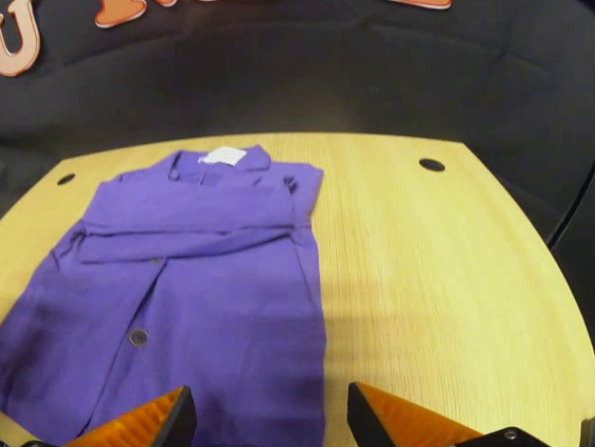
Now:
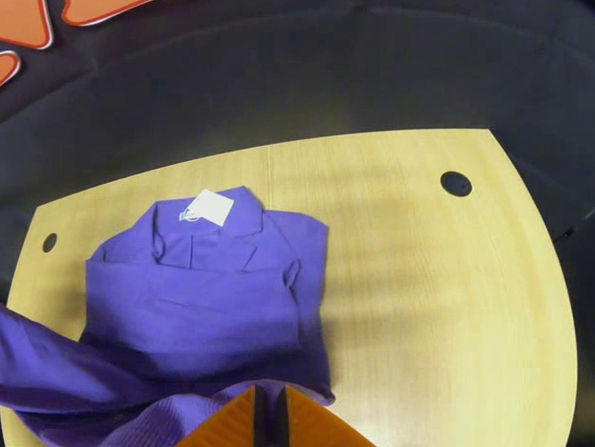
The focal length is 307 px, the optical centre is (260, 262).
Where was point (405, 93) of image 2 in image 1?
[392, 95]
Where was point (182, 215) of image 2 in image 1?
[200, 159]
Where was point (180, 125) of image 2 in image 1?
[222, 95]
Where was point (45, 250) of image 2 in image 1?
[59, 184]
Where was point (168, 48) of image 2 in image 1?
[240, 29]
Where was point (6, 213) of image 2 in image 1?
[32, 158]
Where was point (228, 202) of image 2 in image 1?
[241, 153]
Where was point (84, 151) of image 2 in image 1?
[138, 101]
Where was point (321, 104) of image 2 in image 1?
[330, 97]
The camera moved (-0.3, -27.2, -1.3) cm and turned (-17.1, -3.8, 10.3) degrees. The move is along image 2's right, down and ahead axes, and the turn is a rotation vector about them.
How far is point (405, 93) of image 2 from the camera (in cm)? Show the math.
Match in image 1: (392, 95)
Lens distortion: too large to triangulate
Depth ≈ 35.5 cm
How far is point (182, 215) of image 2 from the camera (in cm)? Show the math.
Match in image 1: (200, 159)
Lens distortion: too large to triangulate
Depth ≈ 50.4 cm
